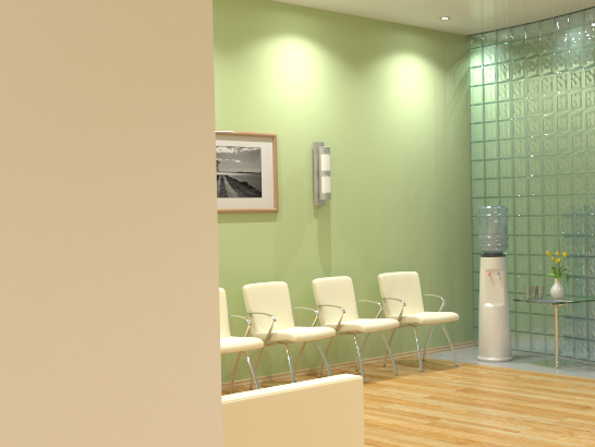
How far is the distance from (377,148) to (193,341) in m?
6.46

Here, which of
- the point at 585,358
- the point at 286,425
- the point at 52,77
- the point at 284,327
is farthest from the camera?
the point at 585,358

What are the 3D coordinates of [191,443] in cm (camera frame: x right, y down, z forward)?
(-34, 71, 316)

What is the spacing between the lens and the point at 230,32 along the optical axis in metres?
8.32

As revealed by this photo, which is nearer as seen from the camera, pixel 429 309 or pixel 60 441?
pixel 60 441

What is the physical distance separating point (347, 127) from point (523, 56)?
2.06m

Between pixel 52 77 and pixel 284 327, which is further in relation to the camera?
pixel 284 327

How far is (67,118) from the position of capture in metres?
2.90

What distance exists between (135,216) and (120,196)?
0.26ft

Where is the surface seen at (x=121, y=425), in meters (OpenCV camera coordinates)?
(-0.53, 0.62, 3.00)

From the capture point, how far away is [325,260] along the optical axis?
29.5ft

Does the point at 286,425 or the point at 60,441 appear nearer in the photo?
the point at 60,441

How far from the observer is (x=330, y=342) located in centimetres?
853

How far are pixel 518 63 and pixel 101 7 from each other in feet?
24.4

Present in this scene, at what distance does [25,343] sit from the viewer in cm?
282

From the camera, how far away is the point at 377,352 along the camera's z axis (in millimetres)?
9406

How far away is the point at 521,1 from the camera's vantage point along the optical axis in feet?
28.3

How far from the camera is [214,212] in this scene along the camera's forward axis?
10.6ft

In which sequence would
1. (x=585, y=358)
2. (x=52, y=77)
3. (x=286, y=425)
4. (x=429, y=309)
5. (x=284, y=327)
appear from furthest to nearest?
(x=429, y=309) → (x=585, y=358) → (x=284, y=327) → (x=286, y=425) → (x=52, y=77)

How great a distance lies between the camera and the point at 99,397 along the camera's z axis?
2959 mm

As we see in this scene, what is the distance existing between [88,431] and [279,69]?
19.9 ft

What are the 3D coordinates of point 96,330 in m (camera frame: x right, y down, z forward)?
(-0.59, 0.32, 2.95)

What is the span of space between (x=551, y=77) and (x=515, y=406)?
12.3 ft
